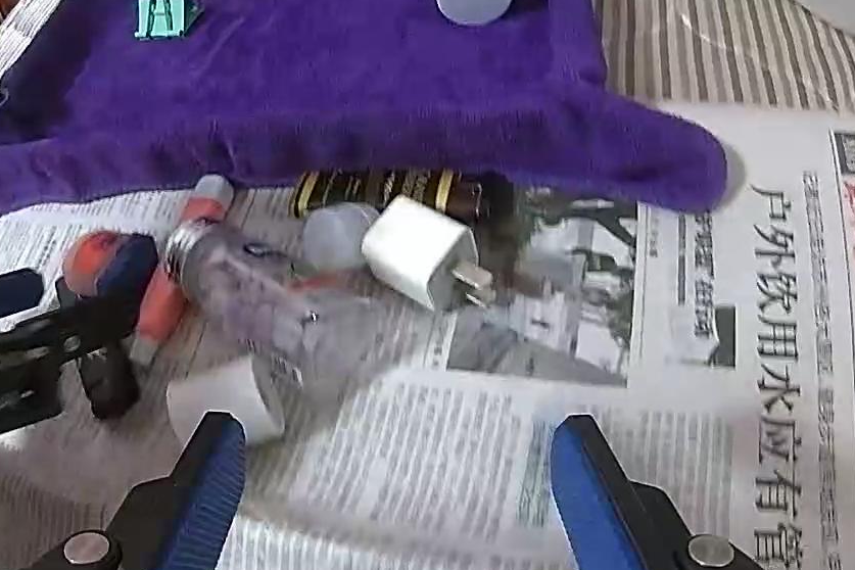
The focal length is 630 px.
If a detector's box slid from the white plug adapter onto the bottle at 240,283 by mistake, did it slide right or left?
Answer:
left
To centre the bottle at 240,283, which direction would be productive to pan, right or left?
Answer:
left
